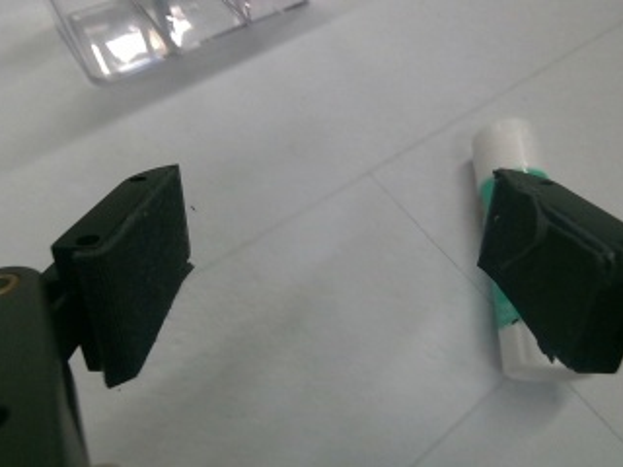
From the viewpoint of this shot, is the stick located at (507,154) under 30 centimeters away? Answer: yes
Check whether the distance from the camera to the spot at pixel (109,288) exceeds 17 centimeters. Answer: no
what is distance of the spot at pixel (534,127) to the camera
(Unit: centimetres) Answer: 19.9 centimeters
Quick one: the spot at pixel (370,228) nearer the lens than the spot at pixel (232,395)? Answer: no
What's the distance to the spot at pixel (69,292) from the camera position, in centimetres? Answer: 7.4 centimeters
